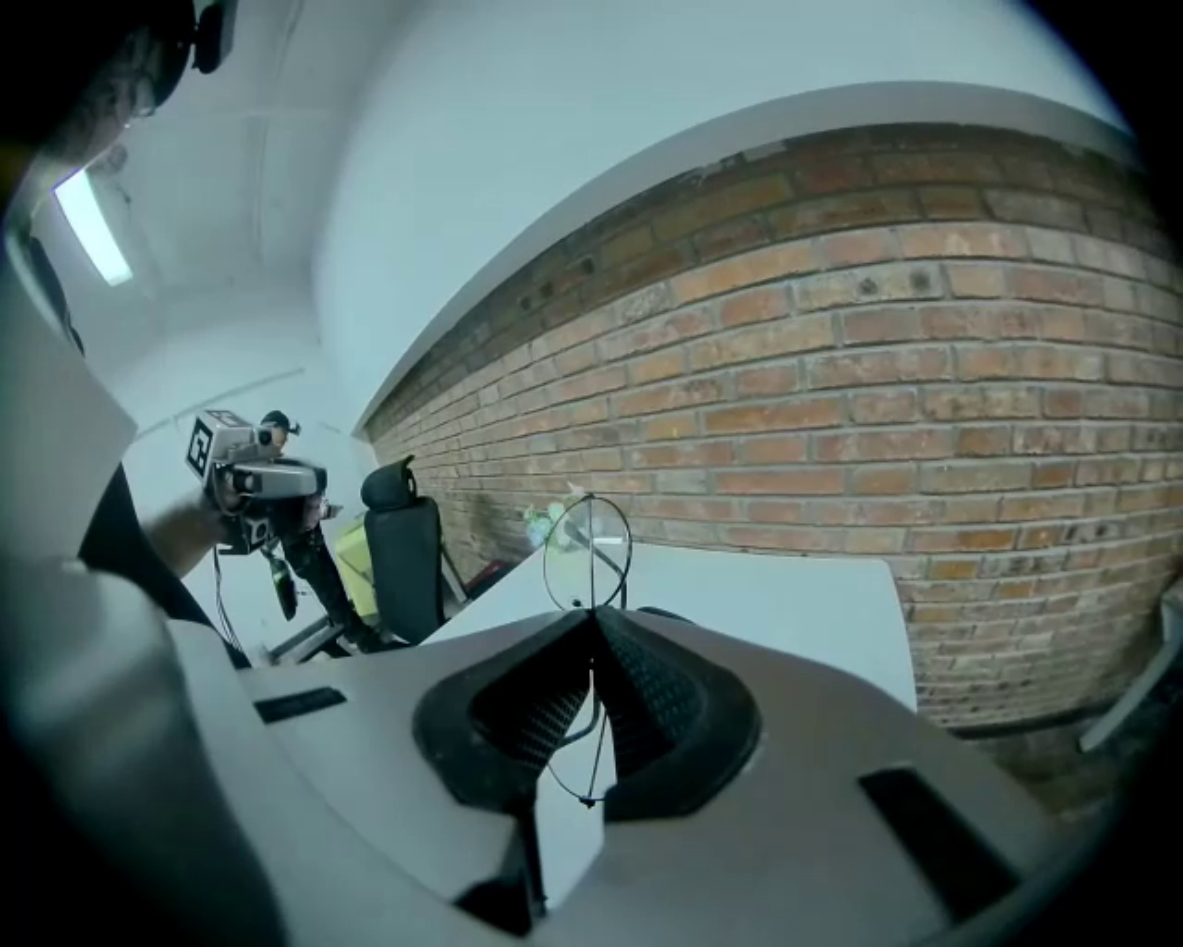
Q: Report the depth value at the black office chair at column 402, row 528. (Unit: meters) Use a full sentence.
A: The black office chair at column 402, row 528 has a depth from the camera of 0.853 m.
